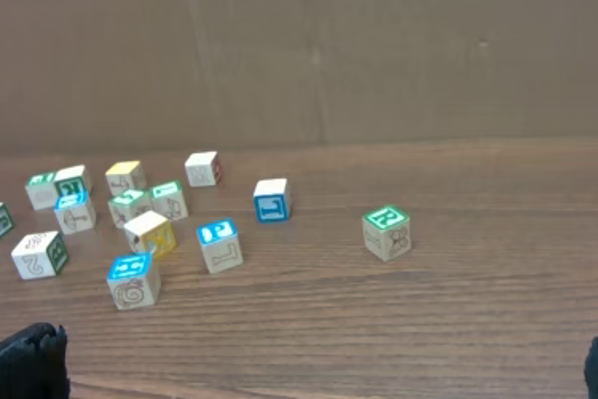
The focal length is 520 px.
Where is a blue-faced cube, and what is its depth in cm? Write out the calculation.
Pixel: (134, 280)
Edge pixels: (129, 254), (138, 306)
Size in pixels = sqrt((138 - 129)^2 + (306 - 254)^2) = 53 px
Actual size: about 4.1 cm
Distance = focal length * actual size / size in pixels = 520 * 4.1 / 53 = 40.2 cm
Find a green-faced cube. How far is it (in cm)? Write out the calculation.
Pixel: (386, 222)
Edge pixels: (378, 209), (398, 256)
Size in pixels = sqrt((398 - 378)^2 + (256 - 209)^2) = 51 px
Actual size: about 4.2 cm
Distance = focal length * actual size / size in pixels = 520 * 4.2 / 51 = 42.8 cm
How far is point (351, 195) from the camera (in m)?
0.53
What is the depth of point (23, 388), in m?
0.08
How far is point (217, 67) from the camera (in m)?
0.64
